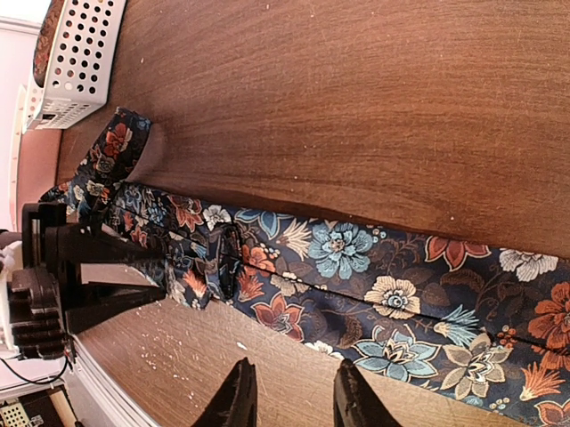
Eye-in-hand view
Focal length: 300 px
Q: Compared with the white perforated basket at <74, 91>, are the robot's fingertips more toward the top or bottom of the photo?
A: bottom
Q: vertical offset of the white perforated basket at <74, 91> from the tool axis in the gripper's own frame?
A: 10.6 cm up
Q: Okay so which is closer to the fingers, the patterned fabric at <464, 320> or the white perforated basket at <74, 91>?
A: the patterned fabric
